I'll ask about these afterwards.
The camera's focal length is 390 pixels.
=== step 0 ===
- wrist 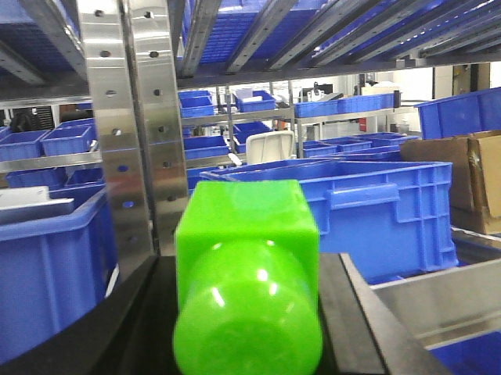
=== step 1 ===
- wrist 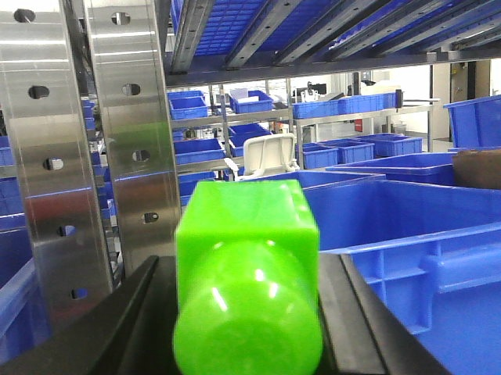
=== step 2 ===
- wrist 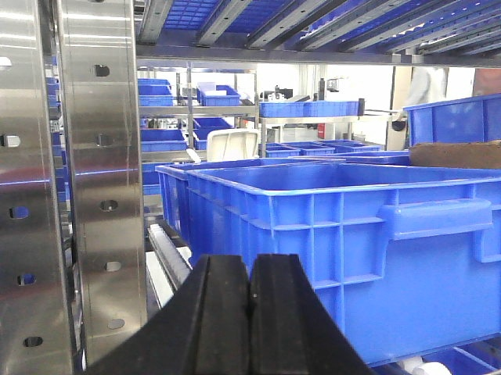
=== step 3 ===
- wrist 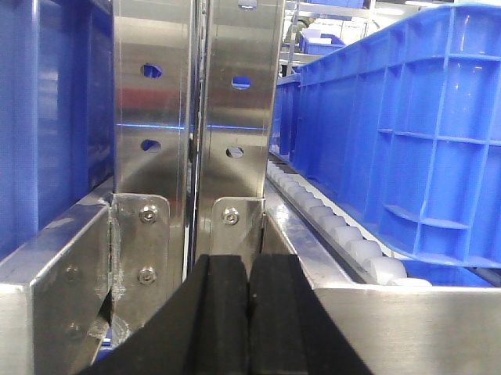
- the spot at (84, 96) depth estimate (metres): 0.297
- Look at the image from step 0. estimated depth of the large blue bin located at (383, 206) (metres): 0.566
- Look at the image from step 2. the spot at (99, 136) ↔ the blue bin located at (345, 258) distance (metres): 0.218
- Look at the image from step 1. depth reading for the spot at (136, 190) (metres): 0.293
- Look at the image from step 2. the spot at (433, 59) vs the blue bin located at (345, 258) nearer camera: blue bin located at (345, 258)
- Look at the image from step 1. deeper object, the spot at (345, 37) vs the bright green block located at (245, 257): spot at (345, 37)
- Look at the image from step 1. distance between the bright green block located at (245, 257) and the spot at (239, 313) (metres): 0.011
